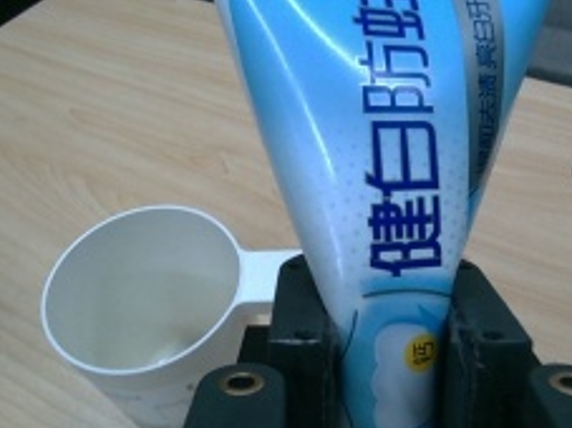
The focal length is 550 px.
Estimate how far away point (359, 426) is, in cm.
8.7
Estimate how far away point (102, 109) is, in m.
0.43
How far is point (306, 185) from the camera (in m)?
0.08
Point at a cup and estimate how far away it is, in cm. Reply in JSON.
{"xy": [139, 293], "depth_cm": 24.8}
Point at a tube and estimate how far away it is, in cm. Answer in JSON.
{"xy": [386, 212], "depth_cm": 7.9}
